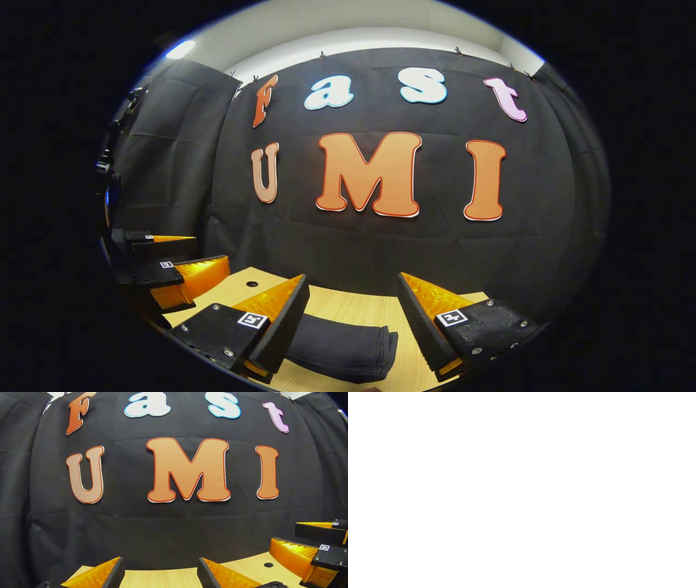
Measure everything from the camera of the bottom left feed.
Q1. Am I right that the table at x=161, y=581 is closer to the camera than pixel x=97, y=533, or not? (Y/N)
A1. Y.

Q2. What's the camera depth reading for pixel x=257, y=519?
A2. 58.6 cm.

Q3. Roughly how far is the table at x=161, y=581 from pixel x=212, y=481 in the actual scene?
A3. 53.4 cm.

